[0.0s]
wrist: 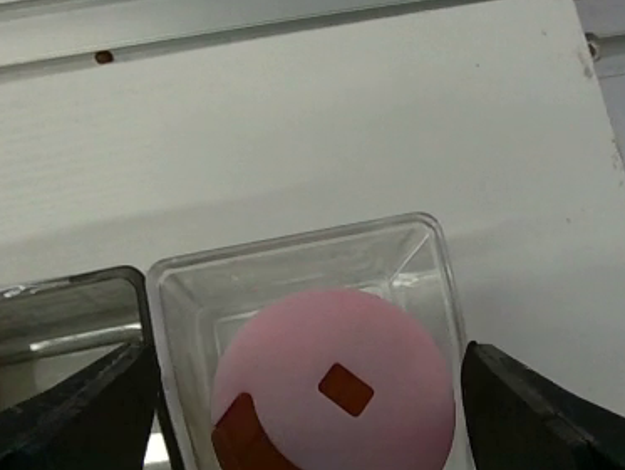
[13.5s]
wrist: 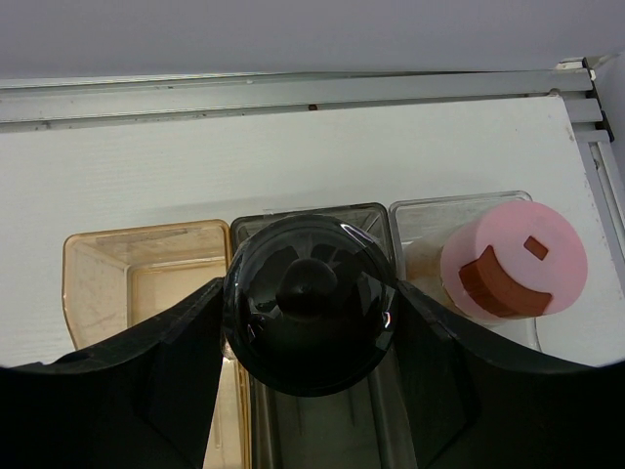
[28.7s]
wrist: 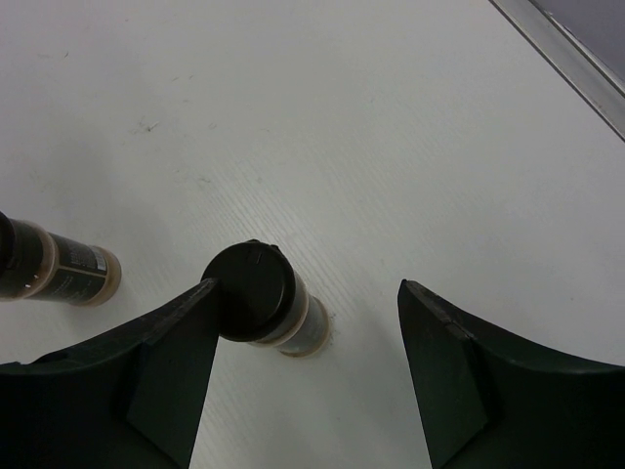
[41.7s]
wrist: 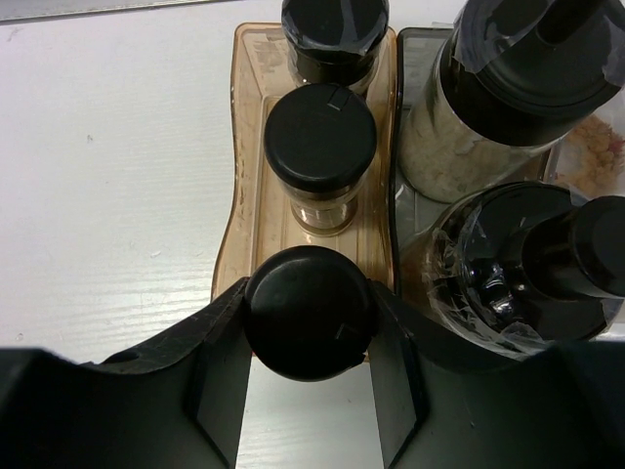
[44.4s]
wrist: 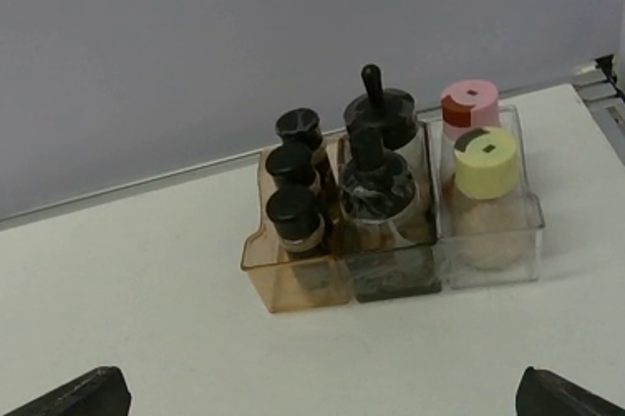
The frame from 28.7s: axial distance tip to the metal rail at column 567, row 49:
22.8cm.
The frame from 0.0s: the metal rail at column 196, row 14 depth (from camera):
27.7cm.
